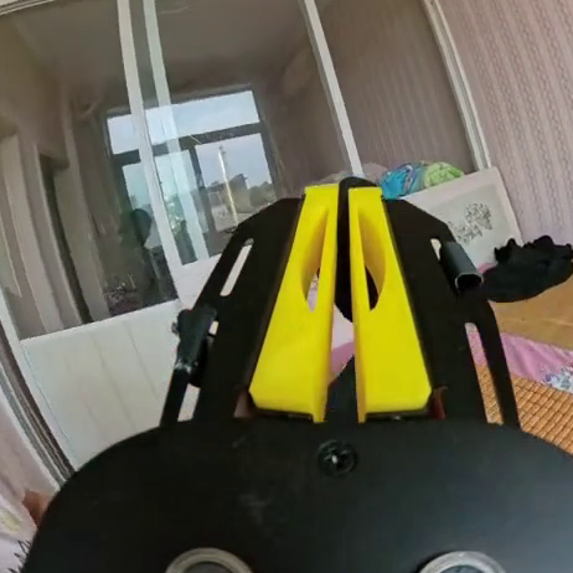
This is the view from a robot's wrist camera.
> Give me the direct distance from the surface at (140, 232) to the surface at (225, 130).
1.8 ft
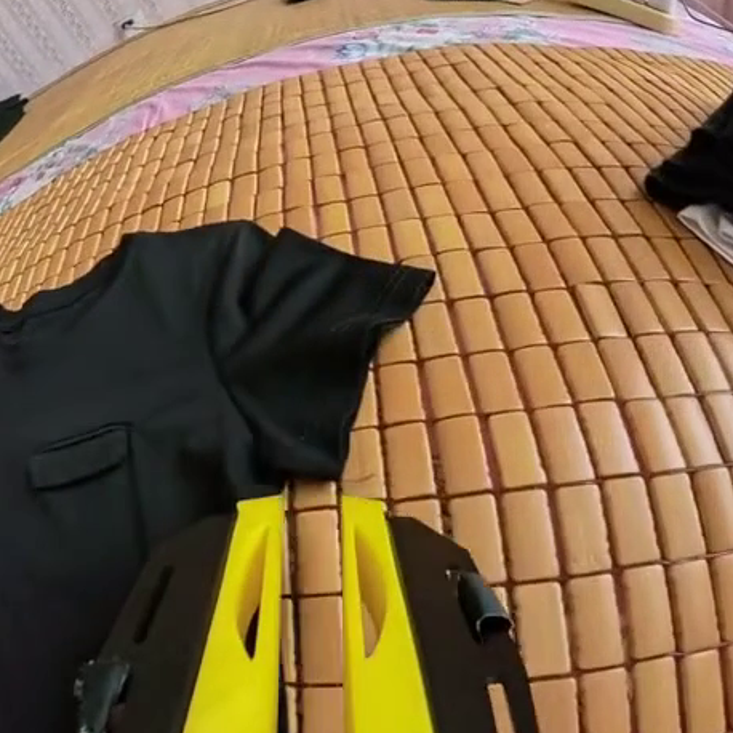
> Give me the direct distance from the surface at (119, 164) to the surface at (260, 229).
1.0 ft
